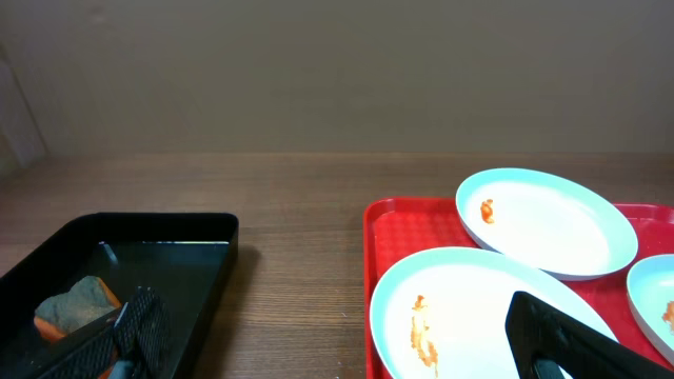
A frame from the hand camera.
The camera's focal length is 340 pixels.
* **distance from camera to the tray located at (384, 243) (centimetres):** 38.8
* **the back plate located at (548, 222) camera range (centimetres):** 40.4
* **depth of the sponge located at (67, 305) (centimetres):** 27.1
